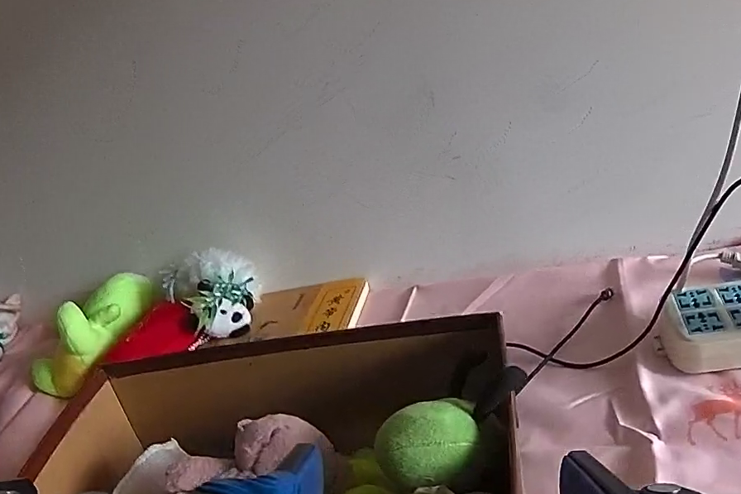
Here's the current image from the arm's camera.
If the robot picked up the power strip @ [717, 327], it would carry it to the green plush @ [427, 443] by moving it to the left in the frame.
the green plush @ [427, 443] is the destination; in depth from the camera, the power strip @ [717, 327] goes closer
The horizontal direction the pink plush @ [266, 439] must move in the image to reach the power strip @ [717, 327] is right.
